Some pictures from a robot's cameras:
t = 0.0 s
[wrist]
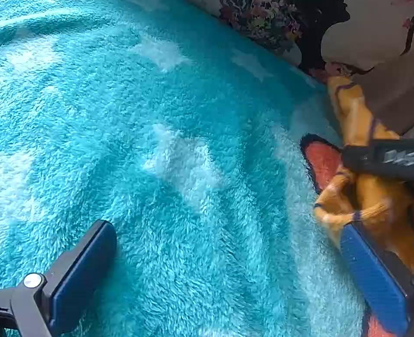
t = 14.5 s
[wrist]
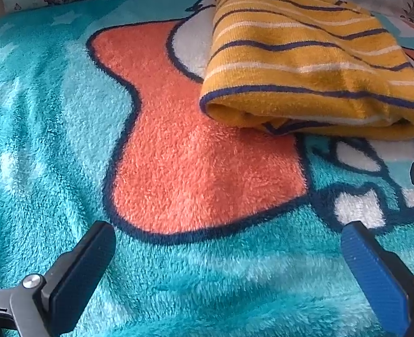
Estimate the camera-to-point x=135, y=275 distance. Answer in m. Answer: 0.135 m
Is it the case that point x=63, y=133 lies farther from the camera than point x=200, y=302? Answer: yes
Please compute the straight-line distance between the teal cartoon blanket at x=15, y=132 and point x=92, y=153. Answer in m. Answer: 0.087 m
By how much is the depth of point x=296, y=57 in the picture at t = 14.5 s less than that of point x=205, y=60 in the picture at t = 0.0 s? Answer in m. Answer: 0.067 m
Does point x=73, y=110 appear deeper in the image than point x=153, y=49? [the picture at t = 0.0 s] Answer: no
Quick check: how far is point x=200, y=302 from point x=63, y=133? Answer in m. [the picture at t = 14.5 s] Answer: 0.160 m
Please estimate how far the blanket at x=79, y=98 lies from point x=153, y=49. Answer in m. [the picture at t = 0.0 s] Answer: 0.093 m
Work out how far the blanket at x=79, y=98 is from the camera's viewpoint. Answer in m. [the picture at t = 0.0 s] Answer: 0.151 m
